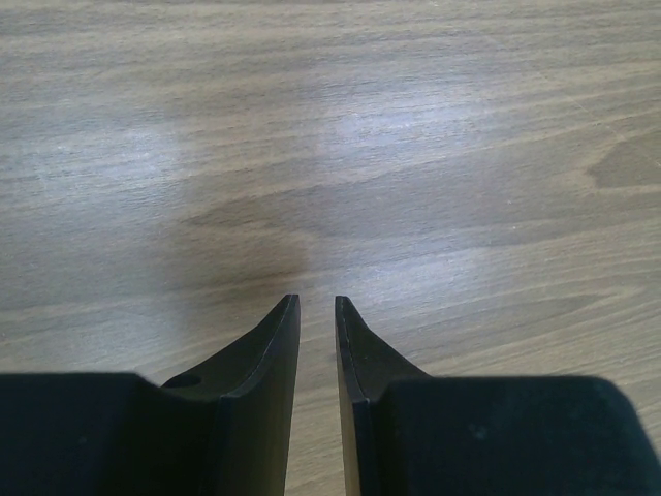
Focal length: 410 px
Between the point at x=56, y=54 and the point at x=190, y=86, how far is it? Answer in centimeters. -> 4.2
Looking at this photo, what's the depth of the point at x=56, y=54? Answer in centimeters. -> 13.2
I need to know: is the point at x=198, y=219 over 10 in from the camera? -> no
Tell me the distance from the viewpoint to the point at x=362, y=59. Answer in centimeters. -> 15.8
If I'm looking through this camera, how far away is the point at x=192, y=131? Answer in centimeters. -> 14.9
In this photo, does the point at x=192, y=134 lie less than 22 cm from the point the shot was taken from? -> yes
